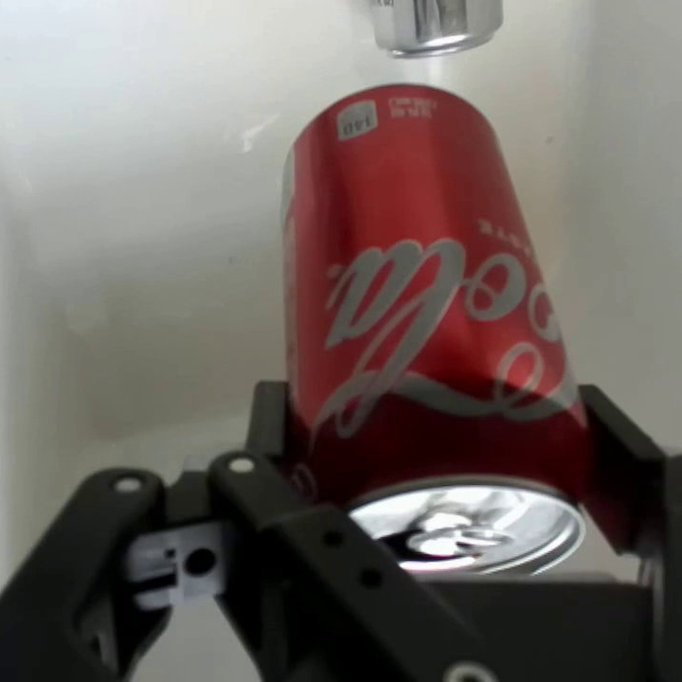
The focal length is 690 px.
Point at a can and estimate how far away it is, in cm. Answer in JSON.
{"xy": [439, 427], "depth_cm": 12.8}
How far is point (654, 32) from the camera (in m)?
0.30
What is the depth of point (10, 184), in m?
0.34
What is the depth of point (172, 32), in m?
0.32
